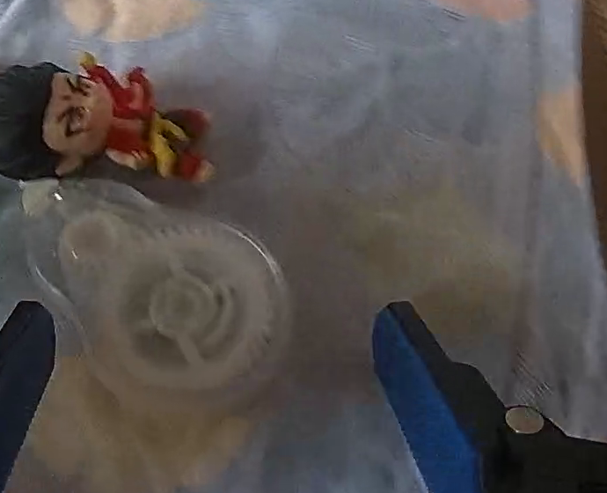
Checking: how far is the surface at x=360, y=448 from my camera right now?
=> ~12.0 cm
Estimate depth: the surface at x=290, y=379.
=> ~12.5 cm
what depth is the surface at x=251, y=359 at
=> ~11.4 cm
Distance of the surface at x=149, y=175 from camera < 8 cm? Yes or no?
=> No
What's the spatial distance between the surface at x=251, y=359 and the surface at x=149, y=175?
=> ~6.0 cm
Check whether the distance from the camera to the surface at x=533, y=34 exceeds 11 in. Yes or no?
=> No
